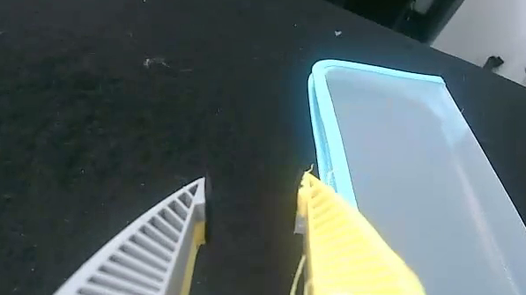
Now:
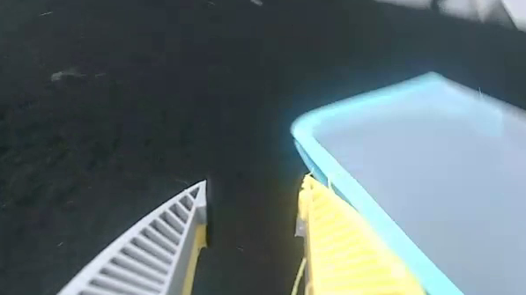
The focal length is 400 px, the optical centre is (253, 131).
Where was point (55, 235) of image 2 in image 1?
[127, 212]
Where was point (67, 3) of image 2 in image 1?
out of view
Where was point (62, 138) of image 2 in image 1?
[145, 121]
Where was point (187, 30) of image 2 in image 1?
[269, 45]
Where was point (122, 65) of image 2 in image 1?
[206, 65]
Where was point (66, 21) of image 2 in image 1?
[161, 12]
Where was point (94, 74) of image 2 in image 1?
[180, 67]
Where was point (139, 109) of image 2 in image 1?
[217, 110]
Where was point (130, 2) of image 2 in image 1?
[221, 7]
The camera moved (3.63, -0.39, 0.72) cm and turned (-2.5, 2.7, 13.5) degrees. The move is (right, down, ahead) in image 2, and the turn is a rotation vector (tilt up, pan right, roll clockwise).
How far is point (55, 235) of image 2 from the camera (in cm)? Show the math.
In image 1: (127, 212)
Lens distortion: small
With the camera's turn undone = (127, 212) rotated by (2.5, -2.7, -13.5) degrees = (128, 225)
Shift in x = 128 - 55 = 73 px
Pixels from centre = 128 - 253 = -125 px
Depth = (focal length * move right - pixels from centre * move ahead) / shift = (400 * 3.63 - (-125) * 0.72) / 73 = (1452 - (-90)) / 73 = 1542 / 73 = 21.1 cm
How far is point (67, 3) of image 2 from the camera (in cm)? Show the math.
In image 1: out of view, so can't triangulate
Depth ≈ 36.7 cm
